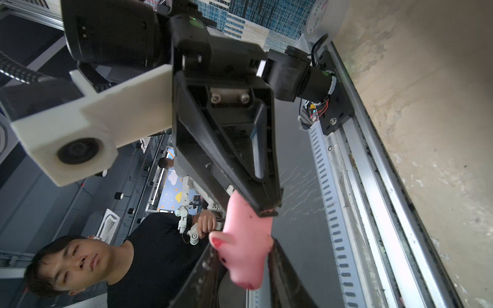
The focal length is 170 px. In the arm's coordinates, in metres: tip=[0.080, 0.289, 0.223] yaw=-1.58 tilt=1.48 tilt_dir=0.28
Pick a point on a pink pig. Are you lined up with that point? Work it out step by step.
Pink pig: at (244, 243)
Spot straight below the gripper: (485, 279)
Gap right in the picture ~ 0.010 m, ignoring height (the point only appears left of the landing spot because of the viewpoint)
Gap up in the picture ~ 0.000 m
Picture right, in the arm's axes = (cos(yaw), sin(yaw)) = (cos(-1.58), sin(-1.58)) = (-0.009, -1.000)
Picture up, in the arm's axes = (-sin(yaw), cos(yaw)) = (1.000, -0.009)
Move = gap right * picture right + gap up * picture up = 0.010 * (-0.009, -1.000) + 0.000 * (1.000, -0.009) = (0.000, -0.010) m
Goal = tip + move = (0.080, 0.289) + (0.000, -0.010) = (0.080, 0.279) m
Length of the move = sqrt(0.000**2 + (-0.010)**2) = 0.010 m
Lined up (within 0.02 m)? 0.010 < 0.02, so yes
